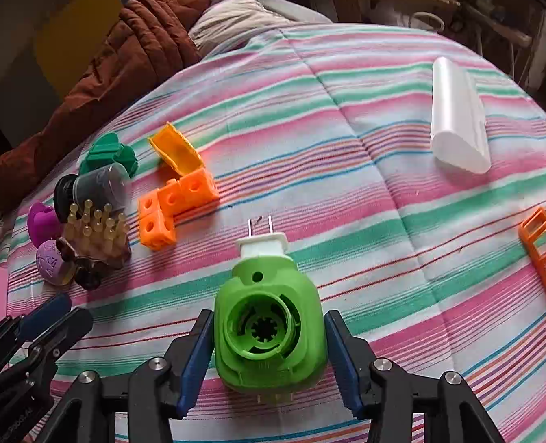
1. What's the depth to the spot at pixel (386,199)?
approximately 14.8 centimeters
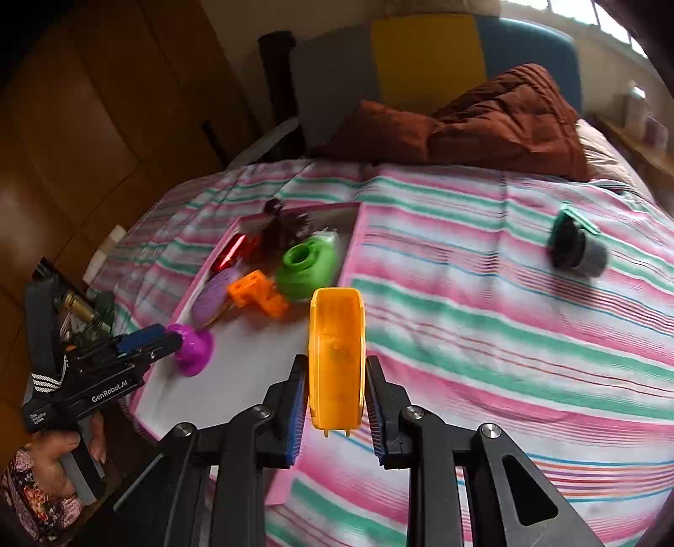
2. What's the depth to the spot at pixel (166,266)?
approximately 40.0 centimeters
